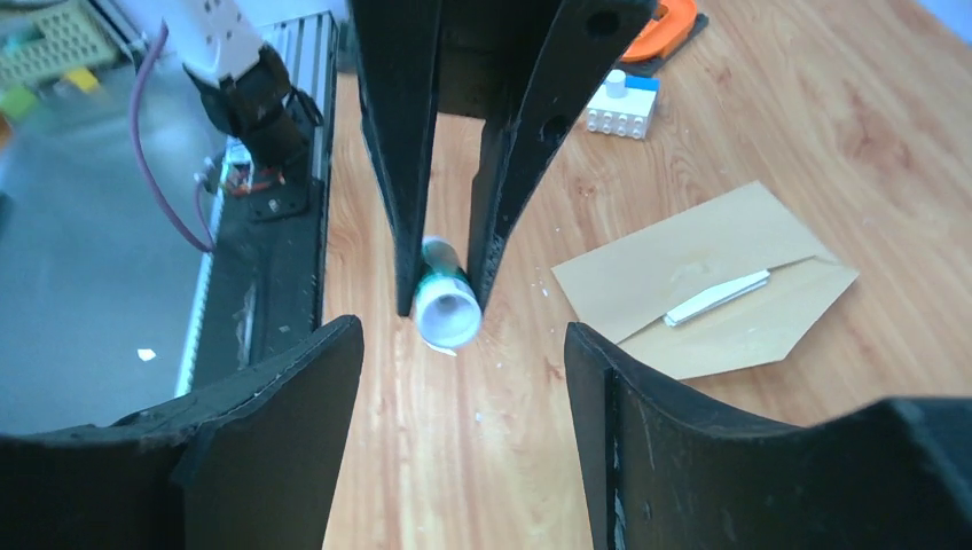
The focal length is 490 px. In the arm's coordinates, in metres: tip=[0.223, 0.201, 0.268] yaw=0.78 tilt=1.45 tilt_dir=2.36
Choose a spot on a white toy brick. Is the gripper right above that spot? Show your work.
White toy brick: at (622, 102)
Going straight down, the gripper lands at: (461, 331)
Gap right in the image ≈ 0.130 m
Gap up in the image ≈ 0.361 m
Image right, in the arm's axes = (cos(yaw), sin(yaw)) = (cos(0.78), sin(0.78)) = (0.711, 0.703)
Image up, in the arm's axes = (-sin(yaw), cos(yaw)) = (-0.703, 0.711)
Move = gap right × image right + gap up × image up = 0.130 × (0.711, 0.703) + 0.361 × (-0.703, 0.711) = (-0.161, 0.348) m
New position = tip + move = (0.223, 0.201) + (-0.161, 0.348) = (0.062, 0.549) m
Distance to move = √((-0.161)² + 0.348²) = 0.383 m
Lined up (within 0.02 m)? 0.383 ≥ 0.02, so no
